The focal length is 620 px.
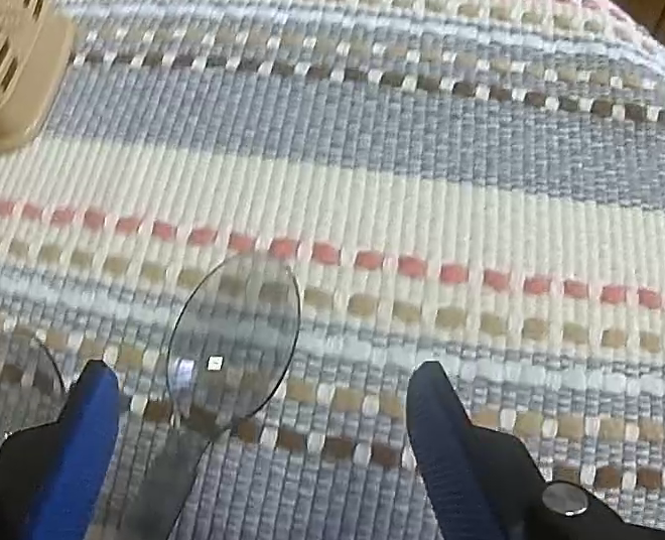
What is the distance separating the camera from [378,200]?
196 mm

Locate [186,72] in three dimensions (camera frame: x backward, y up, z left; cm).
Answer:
(-22.0, 7.4, 5.4)

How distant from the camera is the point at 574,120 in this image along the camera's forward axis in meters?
0.205

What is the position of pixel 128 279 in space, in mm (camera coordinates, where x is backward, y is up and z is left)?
(-189, -3, 64)

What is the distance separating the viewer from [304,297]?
0.608 ft

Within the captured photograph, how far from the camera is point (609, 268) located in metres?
0.184

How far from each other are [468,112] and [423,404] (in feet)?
0.411

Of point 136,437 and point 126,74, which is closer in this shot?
point 136,437

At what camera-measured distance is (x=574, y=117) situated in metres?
0.205

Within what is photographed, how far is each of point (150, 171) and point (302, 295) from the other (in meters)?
0.070

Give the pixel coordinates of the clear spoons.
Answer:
(235, 344)

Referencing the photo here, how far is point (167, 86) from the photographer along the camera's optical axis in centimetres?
21.8

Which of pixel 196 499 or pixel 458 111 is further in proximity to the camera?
pixel 458 111

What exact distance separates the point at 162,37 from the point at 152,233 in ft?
0.284

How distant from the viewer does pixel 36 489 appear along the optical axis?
0.249ft

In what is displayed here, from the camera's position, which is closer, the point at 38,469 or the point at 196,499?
the point at 38,469

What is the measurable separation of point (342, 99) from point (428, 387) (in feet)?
0.415

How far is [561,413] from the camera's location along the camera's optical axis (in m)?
0.169
